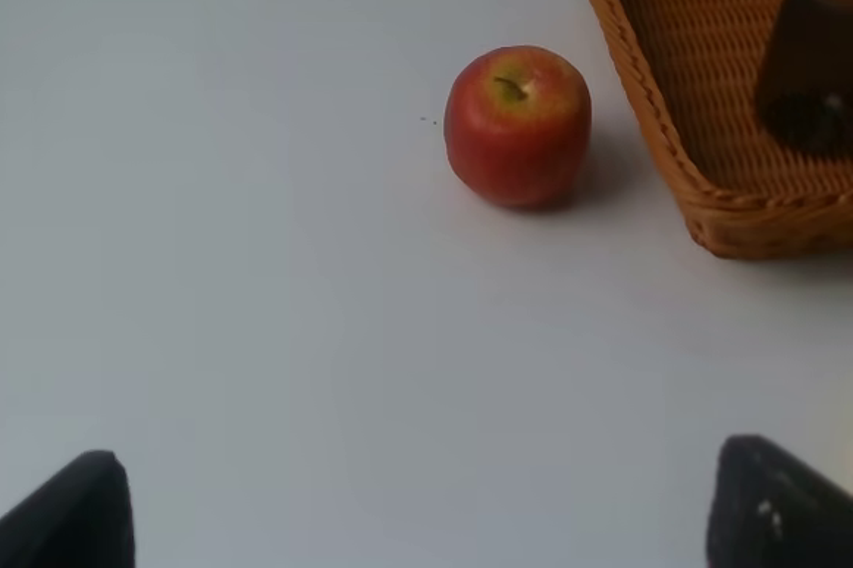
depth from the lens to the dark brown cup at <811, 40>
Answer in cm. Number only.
46.0

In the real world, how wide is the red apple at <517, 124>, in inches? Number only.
3.0

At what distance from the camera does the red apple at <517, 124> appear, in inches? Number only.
17.9

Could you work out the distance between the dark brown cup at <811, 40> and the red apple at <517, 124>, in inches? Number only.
6.1

